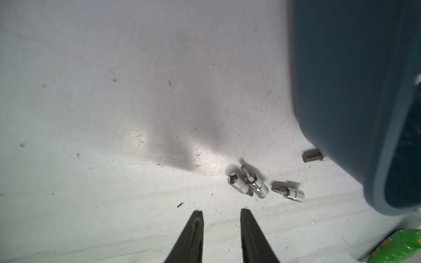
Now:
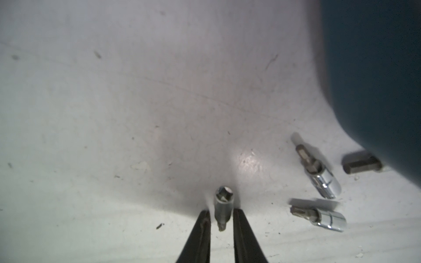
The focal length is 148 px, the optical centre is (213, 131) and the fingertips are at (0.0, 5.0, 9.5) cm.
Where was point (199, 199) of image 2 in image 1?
[213, 182]
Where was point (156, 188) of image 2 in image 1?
[185, 173]
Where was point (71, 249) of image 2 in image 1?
[101, 229]
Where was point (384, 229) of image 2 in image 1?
[326, 203]
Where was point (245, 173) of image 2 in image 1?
[246, 162]
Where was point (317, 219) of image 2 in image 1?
[287, 194]
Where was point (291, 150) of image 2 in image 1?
[274, 147]
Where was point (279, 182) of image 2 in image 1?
[265, 169]
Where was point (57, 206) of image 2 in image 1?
[104, 189]
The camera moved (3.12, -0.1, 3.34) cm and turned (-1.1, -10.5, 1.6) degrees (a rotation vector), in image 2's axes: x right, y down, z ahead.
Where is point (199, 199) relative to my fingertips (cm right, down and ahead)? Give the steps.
In image 1: (213, 182)
Lens distortion: small
Without the rotation = (213, 182) rotated by (1.1, 10.5, -1.6) degrees = (242, 179)
Disparity in x = 242 − 199 = 43 px
Pixels from centre = 242 − 213 = 29 px
Depth = (focal length × move right − pixels from centre × move ahead) / disparity = (148 × 3.12 − 29 × 3.34) / 43 = (461.76 − 96.86) / 43 = 364.9 / 43 = 8.5 cm
Right of the camera ≈ -0.8 cm
Down from the camera ≈ 3.7 cm
Offset = (right, down, depth) − fingertips = (-0.8, 3.7, 8.5) − (0.0, 5.0, 9.5) = (-0.8, -1.3, -1.0) cm
Between the fingers? maybe
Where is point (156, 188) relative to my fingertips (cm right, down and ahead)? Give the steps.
In image 1: (185, 173)
Lens distortion: small
Without the rotation = (185, 173) rotated by (1.1, 10.5, -1.6) degrees = (214, 170)
Disparity in x = 214 − 156 = 58 px
Pixels from centre = 214 − 213 = 1 px
Depth = (focal length × move right − pixels from centre × move ahead) / disparity = (148 × 3.12 − 1 × 3.34) / 58 = (461.76 − 3.34) / 58 = 458.42 / 58 = 7.9 cm
Right of the camera ≈ -3.0 cm
Down from the camera ≈ 2.9 cm
Offset = (right, down, depth) − fingertips = (-3.0, 2.9, 7.9) − (0.0, 5.0, 9.5) = (-3.0, -2.1, -1.6) cm
Between the fingers? no
